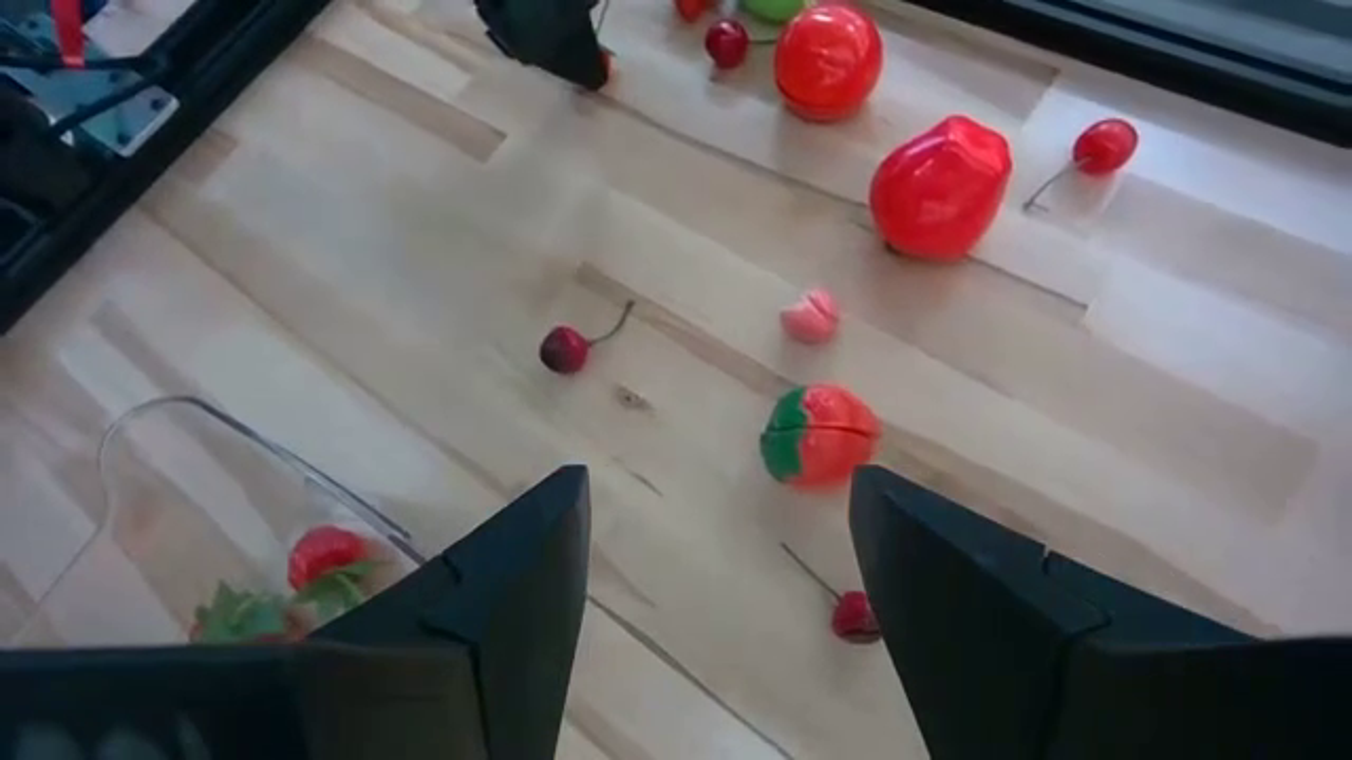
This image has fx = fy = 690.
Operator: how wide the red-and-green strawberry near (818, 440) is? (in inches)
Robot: 1.6 in, roughly.
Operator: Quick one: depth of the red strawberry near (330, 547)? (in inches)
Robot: The red strawberry near (330, 547) sits about 12.1 in away.
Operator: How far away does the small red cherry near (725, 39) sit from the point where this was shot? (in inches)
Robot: Estimated at 15.1 in.
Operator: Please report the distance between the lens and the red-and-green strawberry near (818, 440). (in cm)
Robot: Somewhere near 26.8 cm.
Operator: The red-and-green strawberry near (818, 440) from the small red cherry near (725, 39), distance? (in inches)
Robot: Just about 9.6 in.
